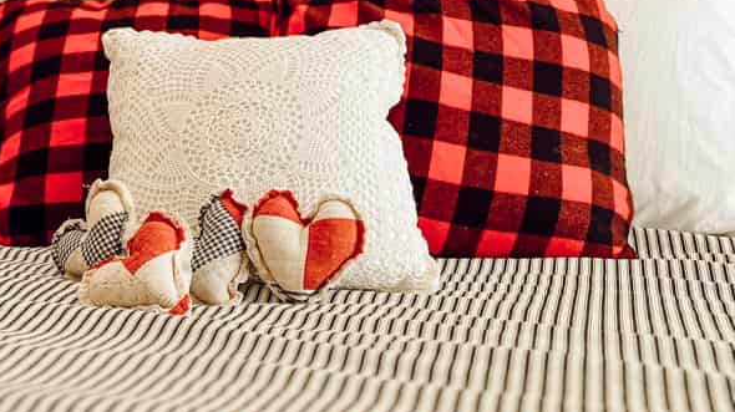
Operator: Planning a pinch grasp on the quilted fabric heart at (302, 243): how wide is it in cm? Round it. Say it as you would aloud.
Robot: fifteen centimetres
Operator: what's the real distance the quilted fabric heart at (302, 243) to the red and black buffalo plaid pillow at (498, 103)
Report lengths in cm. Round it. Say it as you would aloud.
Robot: forty-six centimetres
